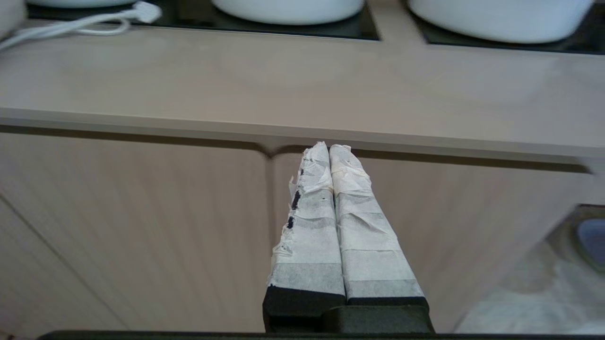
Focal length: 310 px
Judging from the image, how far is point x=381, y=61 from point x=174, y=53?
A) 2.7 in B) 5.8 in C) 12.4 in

C

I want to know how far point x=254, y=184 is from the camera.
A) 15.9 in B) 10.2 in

A

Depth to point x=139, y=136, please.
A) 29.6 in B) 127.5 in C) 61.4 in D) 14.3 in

D

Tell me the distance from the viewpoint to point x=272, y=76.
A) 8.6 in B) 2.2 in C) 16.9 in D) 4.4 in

C

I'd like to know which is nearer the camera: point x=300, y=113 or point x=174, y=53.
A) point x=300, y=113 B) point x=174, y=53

A

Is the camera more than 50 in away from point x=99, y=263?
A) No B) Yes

A

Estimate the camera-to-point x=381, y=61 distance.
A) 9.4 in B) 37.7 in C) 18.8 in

C

